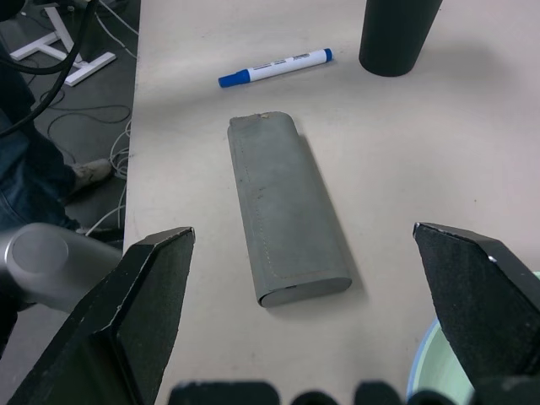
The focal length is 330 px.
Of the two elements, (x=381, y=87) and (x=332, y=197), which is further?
(x=381, y=87)

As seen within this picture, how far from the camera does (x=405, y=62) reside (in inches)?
12.81

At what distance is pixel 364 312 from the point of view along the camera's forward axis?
20.4cm

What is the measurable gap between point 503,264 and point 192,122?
277 millimetres

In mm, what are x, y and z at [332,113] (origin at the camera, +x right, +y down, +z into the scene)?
(59, -81, 299)

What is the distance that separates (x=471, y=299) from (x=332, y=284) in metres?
0.13

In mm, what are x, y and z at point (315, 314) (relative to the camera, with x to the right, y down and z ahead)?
(30, 69, 205)

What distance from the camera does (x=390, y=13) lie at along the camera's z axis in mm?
294

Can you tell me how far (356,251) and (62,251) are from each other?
0.32 m

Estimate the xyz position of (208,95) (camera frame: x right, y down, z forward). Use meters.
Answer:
(-0.056, -0.105, 0.323)

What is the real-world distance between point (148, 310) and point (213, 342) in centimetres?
14.1

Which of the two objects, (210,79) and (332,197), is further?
(210,79)

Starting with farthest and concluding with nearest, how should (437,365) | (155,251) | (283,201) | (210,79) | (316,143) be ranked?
1. (210,79)
2. (316,143)
3. (283,201)
4. (437,365)
5. (155,251)

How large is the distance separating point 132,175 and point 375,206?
195mm

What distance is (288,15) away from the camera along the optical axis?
0.40 meters

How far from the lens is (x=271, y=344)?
19.6cm

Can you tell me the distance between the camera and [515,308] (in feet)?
0.21

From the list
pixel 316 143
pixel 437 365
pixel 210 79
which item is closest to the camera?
pixel 437 365

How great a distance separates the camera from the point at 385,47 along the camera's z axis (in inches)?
12.49

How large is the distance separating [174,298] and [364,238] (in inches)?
6.68

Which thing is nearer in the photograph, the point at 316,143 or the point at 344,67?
the point at 316,143

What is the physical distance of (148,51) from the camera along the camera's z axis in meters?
0.37

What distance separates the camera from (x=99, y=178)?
1.21 m
